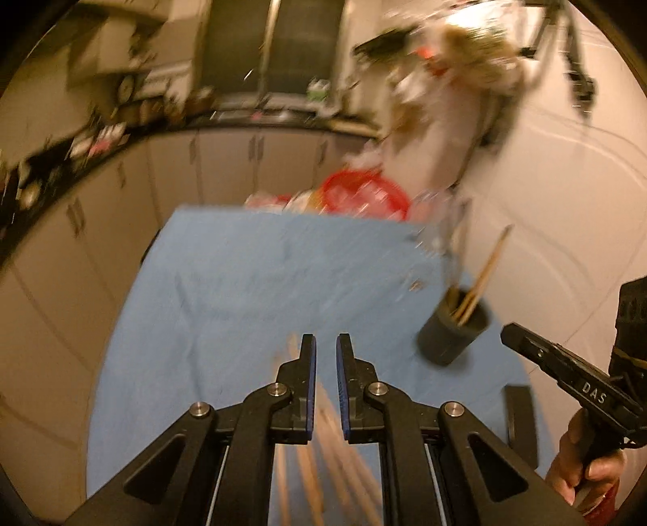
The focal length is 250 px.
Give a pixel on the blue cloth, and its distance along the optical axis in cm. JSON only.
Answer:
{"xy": [243, 283], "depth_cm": 39.2}

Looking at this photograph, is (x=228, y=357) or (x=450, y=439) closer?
(x=450, y=439)

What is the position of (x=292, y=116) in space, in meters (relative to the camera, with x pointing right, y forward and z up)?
(-0.198, 1.391, 1.067)

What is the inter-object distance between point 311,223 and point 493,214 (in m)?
0.50

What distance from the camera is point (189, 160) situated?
1.24 meters

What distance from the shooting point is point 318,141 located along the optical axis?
1294 millimetres

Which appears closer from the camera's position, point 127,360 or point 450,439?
point 450,439

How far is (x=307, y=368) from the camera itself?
0.307ft

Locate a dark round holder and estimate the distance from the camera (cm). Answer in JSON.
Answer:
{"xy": [453, 332], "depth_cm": 27.9}

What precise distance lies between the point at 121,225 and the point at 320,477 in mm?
1428

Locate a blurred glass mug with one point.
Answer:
(445, 226)

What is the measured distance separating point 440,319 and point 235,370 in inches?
10.72

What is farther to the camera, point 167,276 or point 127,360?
point 167,276

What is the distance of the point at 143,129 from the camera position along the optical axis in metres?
1.00

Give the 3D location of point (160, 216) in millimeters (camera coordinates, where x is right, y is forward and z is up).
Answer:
(-1161, 1461, 436)

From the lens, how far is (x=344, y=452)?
229 mm

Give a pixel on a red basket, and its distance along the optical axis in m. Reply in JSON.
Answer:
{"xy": [364, 194], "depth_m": 0.781}

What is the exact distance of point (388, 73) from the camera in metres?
1.04

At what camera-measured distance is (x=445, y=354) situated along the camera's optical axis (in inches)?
12.12

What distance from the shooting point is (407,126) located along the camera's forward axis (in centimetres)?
91.6

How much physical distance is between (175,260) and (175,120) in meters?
1.34
